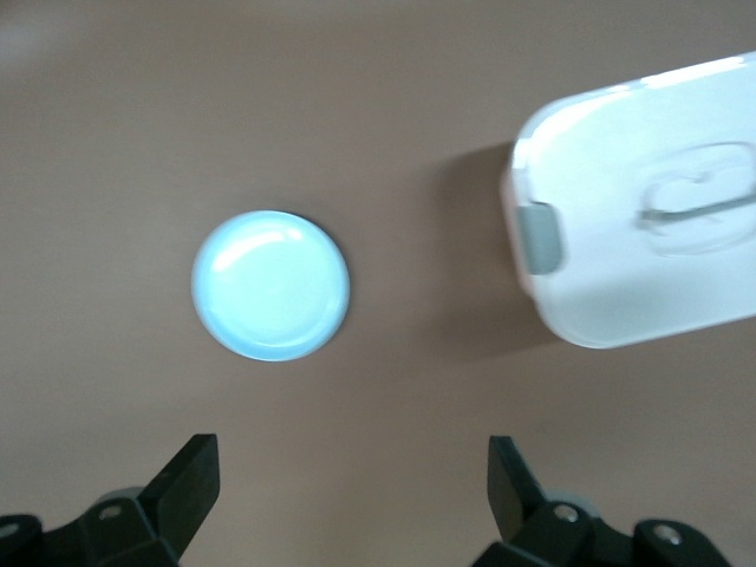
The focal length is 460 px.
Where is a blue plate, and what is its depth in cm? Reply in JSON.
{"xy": [272, 277], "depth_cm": 57.0}
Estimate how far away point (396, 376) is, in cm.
59.3
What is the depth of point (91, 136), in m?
0.554
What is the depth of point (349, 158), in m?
0.561
